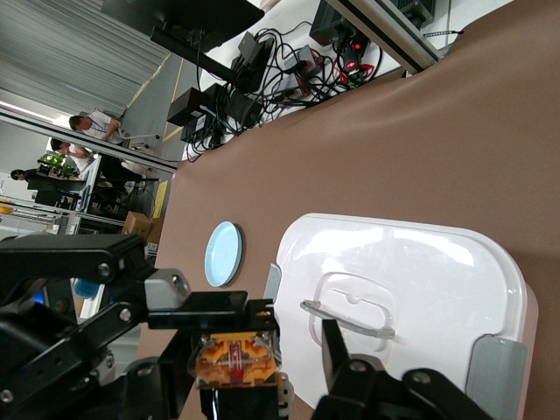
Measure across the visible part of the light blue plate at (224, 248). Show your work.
Actual size ≈ 18.2 cm
Edge pixels: (217, 286), (229, 222)
Size in pixels = √((229 - 217)² + (286 - 222)²) = 65 px
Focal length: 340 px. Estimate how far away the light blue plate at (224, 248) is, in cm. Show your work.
Distance from the camera = focal length · actual size / size in pixels = 340 · 18.2 / 65 = 95.2 cm
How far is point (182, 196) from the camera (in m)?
1.381
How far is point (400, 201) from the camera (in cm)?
56.0
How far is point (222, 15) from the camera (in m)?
0.924
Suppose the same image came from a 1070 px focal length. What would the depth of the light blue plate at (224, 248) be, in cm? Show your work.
Distance from the camera = focal length · actual size / size in pixels = 1070 · 18.2 / 65 = 299.6 cm
